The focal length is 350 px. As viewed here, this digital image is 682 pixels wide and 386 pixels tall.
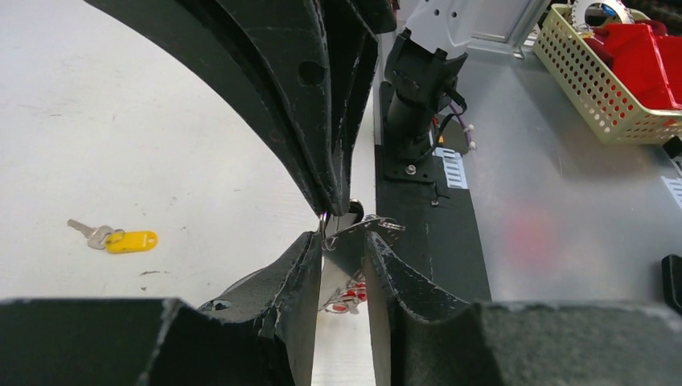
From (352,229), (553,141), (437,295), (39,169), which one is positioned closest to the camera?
(437,295)

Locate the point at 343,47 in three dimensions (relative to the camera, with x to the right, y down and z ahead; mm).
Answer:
(-1, -56, 132)

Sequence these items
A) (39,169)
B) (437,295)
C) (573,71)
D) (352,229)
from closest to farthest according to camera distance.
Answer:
(437,295) → (352,229) → (39,169) → (573,71)

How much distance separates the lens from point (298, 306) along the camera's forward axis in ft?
0.238

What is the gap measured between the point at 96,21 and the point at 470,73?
2.080ft

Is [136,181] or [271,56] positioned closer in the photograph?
[271,56]

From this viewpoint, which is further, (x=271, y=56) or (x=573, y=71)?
(x=573, y=71)

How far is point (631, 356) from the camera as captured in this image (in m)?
0.030

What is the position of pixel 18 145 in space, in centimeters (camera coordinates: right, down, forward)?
(-38.2, -5.9, 40.3)

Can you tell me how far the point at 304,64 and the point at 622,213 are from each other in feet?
1.902

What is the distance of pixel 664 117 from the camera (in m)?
0.515

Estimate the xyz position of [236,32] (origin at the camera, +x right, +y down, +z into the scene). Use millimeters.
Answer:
(-30, -45, 95)

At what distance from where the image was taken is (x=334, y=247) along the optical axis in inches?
6.74

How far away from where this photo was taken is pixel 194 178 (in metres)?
0.415

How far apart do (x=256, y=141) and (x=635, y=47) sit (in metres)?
0.612

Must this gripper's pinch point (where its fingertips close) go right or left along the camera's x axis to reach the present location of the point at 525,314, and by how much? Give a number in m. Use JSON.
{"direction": "right", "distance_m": 0.019}

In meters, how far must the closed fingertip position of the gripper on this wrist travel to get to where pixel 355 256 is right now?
0.035

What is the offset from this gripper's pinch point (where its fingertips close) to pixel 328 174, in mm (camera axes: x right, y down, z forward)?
(-5, -27, -10)

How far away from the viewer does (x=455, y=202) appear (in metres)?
0.458

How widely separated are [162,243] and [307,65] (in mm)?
334

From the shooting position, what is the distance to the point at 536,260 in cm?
43.0

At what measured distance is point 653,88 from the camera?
0.526m

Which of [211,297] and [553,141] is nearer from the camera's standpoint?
[211,297]

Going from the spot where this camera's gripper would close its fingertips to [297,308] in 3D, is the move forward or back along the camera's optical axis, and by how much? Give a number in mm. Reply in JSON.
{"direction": "back", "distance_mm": 79}

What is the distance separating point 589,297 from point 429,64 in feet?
1.093

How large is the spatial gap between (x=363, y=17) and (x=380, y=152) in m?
0.364

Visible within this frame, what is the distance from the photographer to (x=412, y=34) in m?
0.384
